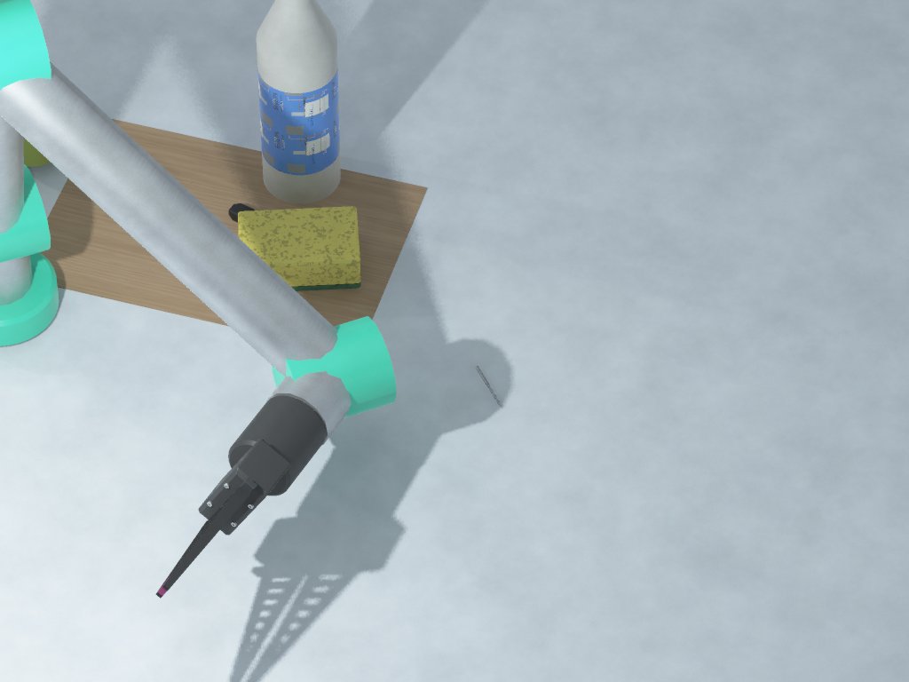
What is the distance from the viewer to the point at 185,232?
2984 mm

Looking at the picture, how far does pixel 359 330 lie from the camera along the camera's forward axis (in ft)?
10.061

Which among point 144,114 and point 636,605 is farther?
point 144,114

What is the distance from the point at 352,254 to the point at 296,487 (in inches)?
10.16

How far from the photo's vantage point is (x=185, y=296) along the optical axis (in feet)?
10.764

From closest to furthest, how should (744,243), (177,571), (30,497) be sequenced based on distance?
(177,571) → (30,497) → (744,243)

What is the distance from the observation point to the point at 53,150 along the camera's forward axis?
9.657ft

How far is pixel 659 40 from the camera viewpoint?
138.57 inches

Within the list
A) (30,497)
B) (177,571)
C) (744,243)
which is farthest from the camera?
(744,243)

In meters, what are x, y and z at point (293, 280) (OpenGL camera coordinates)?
(-0.152, 0.058, -3.273)

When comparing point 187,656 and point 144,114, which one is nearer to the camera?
point 187,656

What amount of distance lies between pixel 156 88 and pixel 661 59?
510 mm

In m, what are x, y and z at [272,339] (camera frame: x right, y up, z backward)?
(-0.159, 0.001, -3.032)

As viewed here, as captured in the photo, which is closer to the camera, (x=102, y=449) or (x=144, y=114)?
(x=102, y=449)

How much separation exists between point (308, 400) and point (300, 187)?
0.386 metres

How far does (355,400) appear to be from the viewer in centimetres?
305.9

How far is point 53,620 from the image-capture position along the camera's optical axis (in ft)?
9.932

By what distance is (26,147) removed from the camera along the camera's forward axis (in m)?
3.347

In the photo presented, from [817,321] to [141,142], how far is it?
27.24 inches

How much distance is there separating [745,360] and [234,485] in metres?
0.554

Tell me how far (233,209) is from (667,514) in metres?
0.546

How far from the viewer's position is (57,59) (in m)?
3.495

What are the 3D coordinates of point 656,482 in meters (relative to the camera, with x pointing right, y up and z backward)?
(0.183, -0.128, -3.134)
